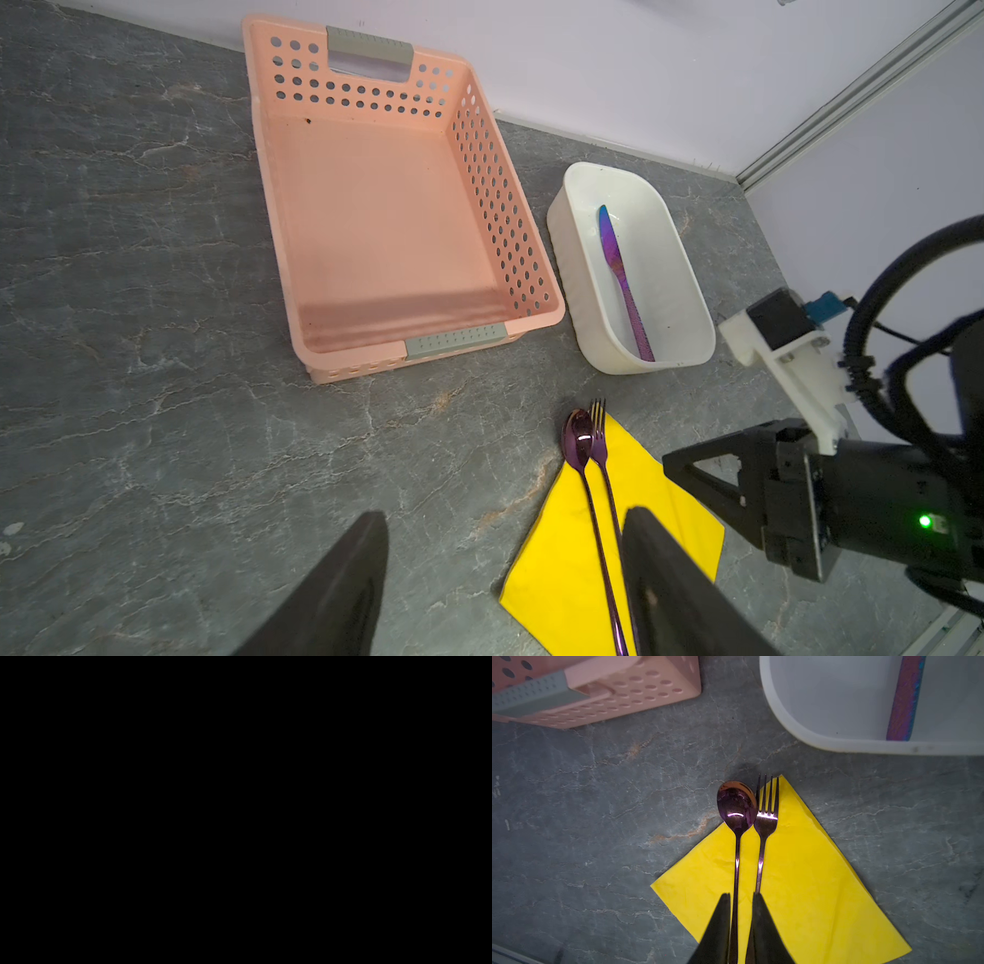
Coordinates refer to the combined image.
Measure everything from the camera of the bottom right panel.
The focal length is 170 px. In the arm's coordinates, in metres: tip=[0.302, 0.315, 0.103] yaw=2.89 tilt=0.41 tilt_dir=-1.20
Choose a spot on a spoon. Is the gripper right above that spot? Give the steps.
Spoon: at (737, 804)
Going straight down, the gripper lands at: (759, 844)
Offset right in the picture ≈ -0.019 m
Offset up in the picture ≈ 0.041 m
Picture right, in the arm's axes = (cos(yaw), sin(yaw)) = (cos(2.89), sin(2.89)) = (-0.969, 0.249)
Picture up, in the arm's axes = (-sin(yaw), cos(yaw)) = (-0.249, -0.969)
Move = offset right × picture right + offset up × picture up = -0.019 × (-0.969, 0.249) + 0.041 × (-0.249, -0.969) = (0.008, -0.044) m
New position = tip + move = (0.302, 0.315) + (0.008, -0.044) = (0.310, 0.271) m
Distance to move = √(0.008² + (-0.044)²) = 0.045 m
Lined up (within 0.02 m)? 0.045 ≥ 0.02, so no
